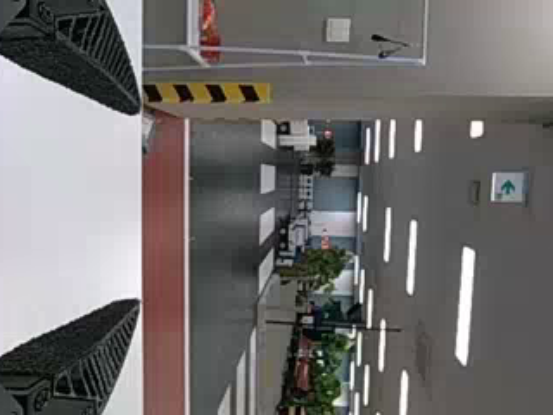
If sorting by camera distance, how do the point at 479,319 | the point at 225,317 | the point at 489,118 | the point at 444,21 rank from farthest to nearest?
the point at 225,317 → the point at 479,319 → the point at 489,118 → the point at 444,21

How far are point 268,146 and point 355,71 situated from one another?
5.808 metres

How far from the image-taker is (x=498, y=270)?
3.268 meters

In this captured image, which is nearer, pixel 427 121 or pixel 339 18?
pixel 339 18

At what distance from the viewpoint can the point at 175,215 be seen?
3.024m

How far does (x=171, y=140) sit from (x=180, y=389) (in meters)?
2.121

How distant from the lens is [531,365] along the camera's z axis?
269.9 cm

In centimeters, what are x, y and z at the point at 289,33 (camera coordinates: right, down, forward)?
(7.1, -94.2, 201.4)

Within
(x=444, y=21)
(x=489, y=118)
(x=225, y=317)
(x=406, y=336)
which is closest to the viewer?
(x=444, y=21)

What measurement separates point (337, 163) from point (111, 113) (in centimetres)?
1070.7

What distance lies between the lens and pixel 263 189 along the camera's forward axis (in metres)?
7.236

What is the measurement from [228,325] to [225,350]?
296 millimetres

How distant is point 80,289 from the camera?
483 mm

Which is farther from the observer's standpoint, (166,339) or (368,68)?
(166,339)

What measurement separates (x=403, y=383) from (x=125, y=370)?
7.051 meters

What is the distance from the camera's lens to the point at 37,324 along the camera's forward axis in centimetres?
41.2

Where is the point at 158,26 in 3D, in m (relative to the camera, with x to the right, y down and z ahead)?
(-0.658, -1.008, 2.088)

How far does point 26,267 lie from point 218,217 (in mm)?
3945

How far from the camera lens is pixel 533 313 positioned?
2702mm

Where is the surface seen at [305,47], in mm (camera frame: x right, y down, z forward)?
(155, -865, 2008)

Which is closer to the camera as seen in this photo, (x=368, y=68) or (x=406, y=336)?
(x=368, y=68)

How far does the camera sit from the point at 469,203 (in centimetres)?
397.7

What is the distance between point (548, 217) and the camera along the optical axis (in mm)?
2545
